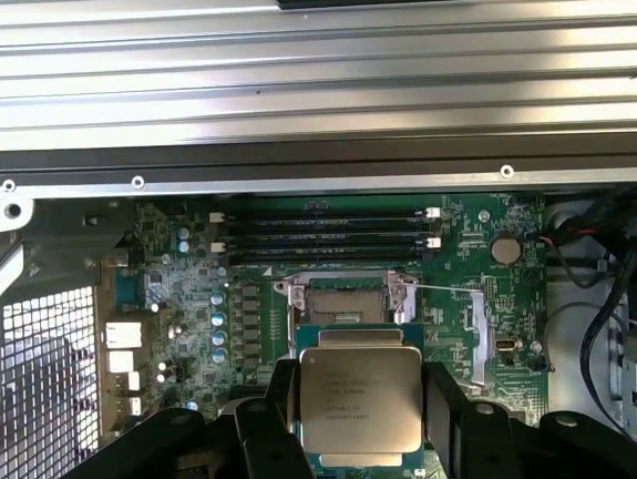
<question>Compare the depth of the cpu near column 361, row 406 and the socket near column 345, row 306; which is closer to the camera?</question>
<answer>cpu</answer>
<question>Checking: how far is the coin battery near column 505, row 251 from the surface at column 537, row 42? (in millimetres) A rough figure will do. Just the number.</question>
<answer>165</answer>
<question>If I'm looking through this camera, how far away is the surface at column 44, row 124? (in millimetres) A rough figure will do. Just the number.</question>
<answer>341</answer>
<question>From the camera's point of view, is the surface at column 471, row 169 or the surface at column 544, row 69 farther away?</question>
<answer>surface at column 544, row 69</answer>
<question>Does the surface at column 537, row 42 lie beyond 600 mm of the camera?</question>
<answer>nope</answer>
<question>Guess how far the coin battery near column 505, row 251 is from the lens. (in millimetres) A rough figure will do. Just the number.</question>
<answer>304</answer>
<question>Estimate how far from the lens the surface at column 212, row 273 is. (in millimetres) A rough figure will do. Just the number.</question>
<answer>317</answer>
